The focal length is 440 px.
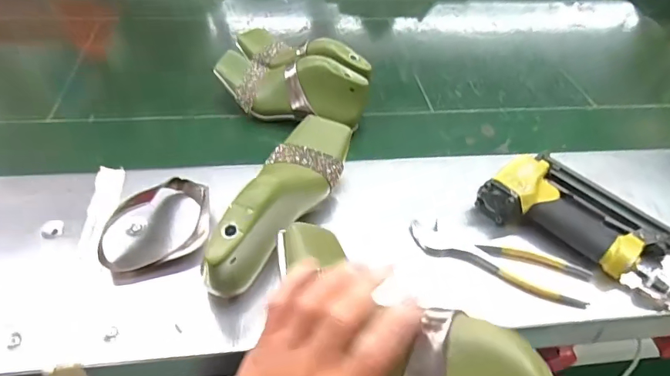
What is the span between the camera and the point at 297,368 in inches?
10.51

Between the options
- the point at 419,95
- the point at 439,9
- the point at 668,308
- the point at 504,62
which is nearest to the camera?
the point at 668,308

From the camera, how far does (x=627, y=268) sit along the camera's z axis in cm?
48.7

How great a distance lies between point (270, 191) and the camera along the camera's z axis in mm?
417

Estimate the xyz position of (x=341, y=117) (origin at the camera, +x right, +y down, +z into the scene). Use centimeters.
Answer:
(1.0, -10.8, 67.0)

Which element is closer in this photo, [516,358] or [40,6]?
[516,358]

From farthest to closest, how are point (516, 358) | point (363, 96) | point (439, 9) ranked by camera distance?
point (439, 9), point (363, 96), point (516, 358)

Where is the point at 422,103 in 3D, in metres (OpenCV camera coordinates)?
(0.151, -0.147, 0.770)

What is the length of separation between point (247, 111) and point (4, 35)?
920 millimetres

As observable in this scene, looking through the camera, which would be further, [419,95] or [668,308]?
[419,95]

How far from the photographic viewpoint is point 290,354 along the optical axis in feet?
0.889

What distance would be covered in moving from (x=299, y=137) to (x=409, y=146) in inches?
9.55

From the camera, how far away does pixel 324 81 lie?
0.652 m

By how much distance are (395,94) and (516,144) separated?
223 mm

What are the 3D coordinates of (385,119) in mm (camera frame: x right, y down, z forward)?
(86, -118, 760)

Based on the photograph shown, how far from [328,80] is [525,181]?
0.305m

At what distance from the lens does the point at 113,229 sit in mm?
470

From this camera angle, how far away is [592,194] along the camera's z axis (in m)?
0.565

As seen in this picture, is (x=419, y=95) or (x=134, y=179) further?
(x=419, y=95)

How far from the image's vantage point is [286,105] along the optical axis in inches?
26.43

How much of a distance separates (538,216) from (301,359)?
15.14 inches

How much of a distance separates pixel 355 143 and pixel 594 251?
37.4 centimetres

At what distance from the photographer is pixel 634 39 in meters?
1.096
